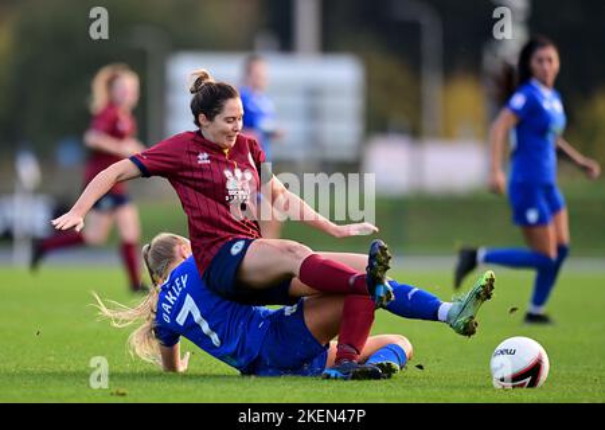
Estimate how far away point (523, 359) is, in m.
7.699
